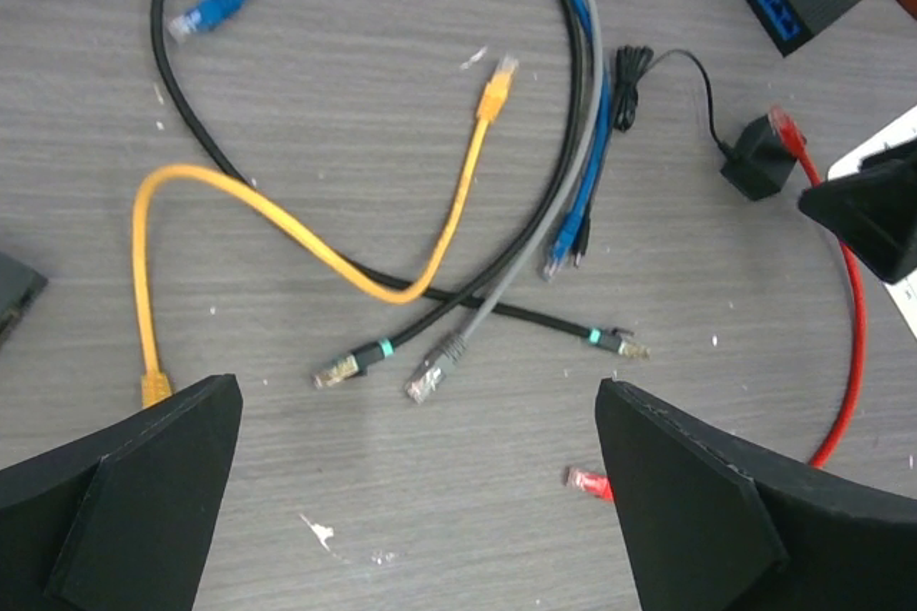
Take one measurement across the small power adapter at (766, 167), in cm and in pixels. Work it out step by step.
Actual size ≈ 4.2 cm
Opposite edges: (738, 139), (783, 183)
Size in pixels = sqrt((783 - 738)^2 + (183 - 139)^2) = 63 px
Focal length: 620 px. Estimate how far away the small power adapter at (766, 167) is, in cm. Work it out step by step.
Depth = focal length * actual size / size in pixels = 620 * 4.2 / 63 = 41.3 cm
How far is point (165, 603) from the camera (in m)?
0.108
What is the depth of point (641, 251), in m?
0.401
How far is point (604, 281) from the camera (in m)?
0.390
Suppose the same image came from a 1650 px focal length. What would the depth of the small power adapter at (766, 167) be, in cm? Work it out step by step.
Depth = focal length * actual size / size in pixels = 1650 * 4.2 / 63 = 110.0 cm
